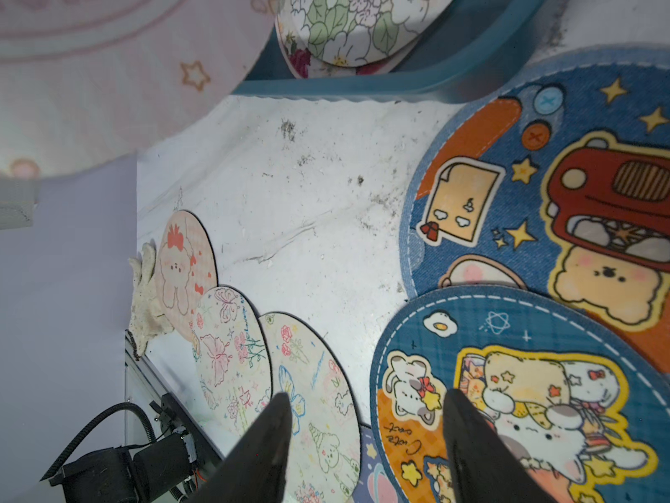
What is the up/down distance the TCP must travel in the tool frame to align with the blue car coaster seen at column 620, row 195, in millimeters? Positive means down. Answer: -48
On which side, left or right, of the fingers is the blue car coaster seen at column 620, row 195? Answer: right
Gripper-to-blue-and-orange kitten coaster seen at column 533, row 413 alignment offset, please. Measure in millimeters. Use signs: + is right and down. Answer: [98, 67]
